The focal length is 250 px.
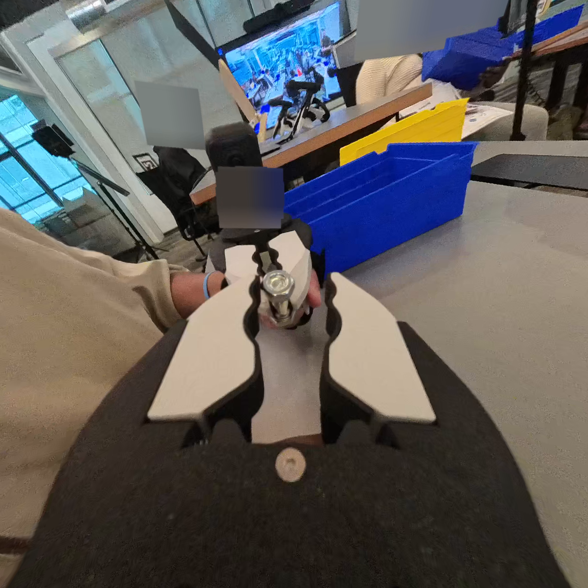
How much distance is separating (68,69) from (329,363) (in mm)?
5415

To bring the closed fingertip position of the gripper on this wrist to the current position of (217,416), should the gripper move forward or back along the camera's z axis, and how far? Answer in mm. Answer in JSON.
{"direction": "back", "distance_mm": 80}

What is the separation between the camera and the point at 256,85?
313.1cm

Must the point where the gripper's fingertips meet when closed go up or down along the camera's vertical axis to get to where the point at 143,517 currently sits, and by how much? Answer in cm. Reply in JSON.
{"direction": "down", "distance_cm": 4.8}

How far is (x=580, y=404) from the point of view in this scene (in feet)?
0.549

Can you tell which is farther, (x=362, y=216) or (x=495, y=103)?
(x=495, y=103)

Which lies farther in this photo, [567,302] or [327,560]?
[567,302]

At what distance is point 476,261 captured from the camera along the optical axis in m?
0.305

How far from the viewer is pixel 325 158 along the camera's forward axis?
75.0cm

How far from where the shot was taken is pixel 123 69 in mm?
3467

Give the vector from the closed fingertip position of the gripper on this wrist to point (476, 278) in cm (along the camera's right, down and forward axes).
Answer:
(21.2, -0.9, 14.3)

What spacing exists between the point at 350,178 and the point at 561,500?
0.512m

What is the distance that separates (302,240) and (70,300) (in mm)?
261

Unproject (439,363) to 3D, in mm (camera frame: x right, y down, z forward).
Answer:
(45, 21, 76)

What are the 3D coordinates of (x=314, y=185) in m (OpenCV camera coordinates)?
(0.041, -0.220, 0.501)

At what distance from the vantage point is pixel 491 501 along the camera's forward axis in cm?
4.8

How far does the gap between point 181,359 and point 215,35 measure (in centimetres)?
528.4

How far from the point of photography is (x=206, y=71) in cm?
366.6

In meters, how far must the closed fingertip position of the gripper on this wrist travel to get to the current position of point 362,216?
0.240

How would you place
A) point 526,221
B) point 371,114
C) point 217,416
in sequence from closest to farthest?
point 217,416 → point 526,221 → point 371,114

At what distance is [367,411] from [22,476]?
262 millimetres

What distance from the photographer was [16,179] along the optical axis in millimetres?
3526

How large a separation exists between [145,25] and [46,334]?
507.8 cm

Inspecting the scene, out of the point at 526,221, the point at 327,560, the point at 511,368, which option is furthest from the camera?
the point at 526,221

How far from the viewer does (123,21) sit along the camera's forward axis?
318.5 centimetres

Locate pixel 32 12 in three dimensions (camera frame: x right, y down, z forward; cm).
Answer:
(-304.0, -326.7, 286.2)

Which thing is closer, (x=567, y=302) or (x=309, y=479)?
(x=309, y=479)
